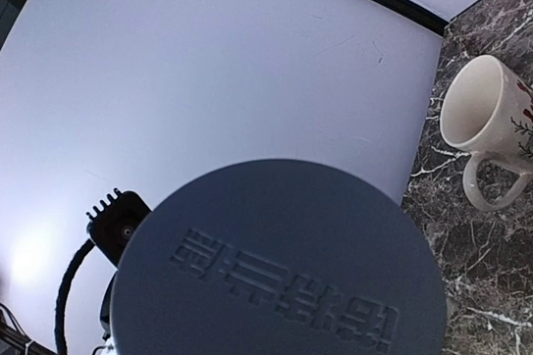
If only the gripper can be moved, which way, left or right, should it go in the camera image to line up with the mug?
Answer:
Right
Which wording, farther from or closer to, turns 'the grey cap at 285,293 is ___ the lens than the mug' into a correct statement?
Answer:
Closer to
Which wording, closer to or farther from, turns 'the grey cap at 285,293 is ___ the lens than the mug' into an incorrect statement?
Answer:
Farther from
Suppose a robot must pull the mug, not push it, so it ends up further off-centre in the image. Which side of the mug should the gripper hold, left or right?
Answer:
Right
